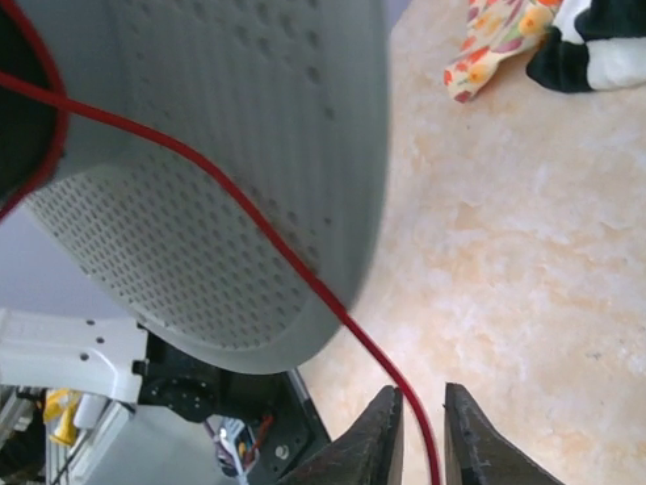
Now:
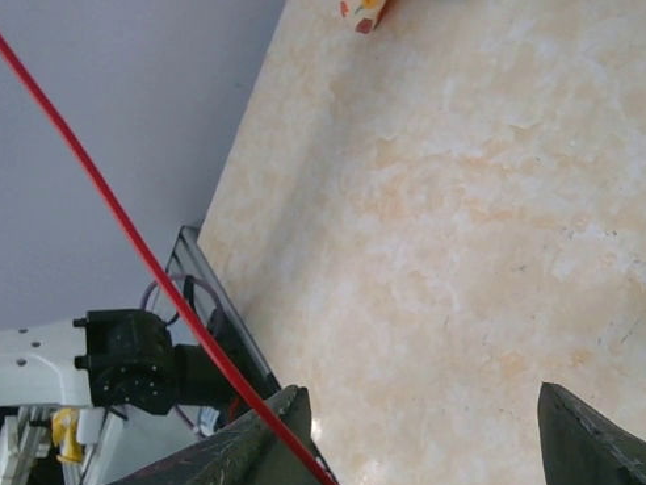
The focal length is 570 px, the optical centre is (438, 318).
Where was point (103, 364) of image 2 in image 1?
[158, 374]
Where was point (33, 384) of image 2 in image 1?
[89, 377]
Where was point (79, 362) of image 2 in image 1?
[136, 367]
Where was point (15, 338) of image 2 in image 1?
[82, 330]
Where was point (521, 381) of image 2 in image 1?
[582, 460]
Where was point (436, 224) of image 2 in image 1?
[512, 295]
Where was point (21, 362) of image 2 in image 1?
[84, 356]
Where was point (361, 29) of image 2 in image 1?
[460, 99]
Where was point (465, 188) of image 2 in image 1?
[547, 269]
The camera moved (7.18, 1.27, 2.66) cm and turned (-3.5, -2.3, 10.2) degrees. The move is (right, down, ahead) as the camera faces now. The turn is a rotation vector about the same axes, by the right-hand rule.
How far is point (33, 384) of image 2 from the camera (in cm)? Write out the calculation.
Same point in image 1: (89, 377)
Lens distortion: too large to triangulate
Depth ≈ 47.8 cm
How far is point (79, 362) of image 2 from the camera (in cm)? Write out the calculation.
Same point in image 1: (136, 367)
Lens distortion: small
With the camera's turn undone = (136, 367) rotated by (3.5, 2.3, -10.2) degrees = (176, 381)
Shift in x = 176 - 79 = 97 px
Pixels from centre = 176 - 438 = -262 px
Depth = (focal length × move right - pixels from centre × move ahead) / shift = (570 × 7.18 - (-262) × 2.66) / 97 = (4092.6 - (-696.92)) / 97 = 4789.52 / 97 = 49.4 cm
